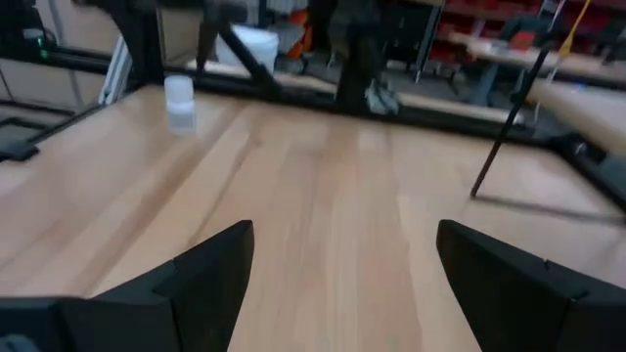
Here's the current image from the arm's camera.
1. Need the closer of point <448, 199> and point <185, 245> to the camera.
Point <185, 245>
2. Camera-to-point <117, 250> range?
0.252 meters
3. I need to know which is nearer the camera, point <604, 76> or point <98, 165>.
Point <98, 165>
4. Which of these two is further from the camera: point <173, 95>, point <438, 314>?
Point <173, 95>
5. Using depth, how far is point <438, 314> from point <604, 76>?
2.652 meters
